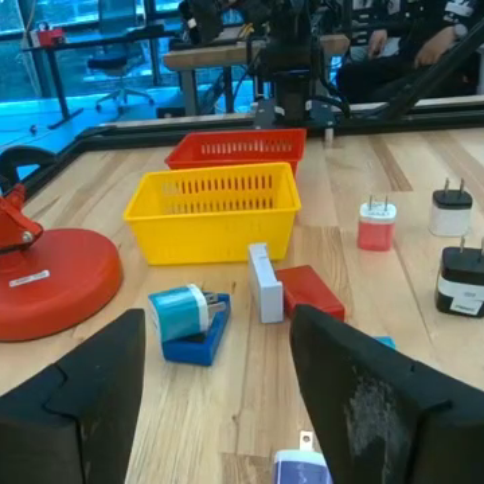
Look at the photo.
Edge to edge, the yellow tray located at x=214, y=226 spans 149 mm.
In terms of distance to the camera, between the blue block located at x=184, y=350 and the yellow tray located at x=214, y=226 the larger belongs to the yellow tray.
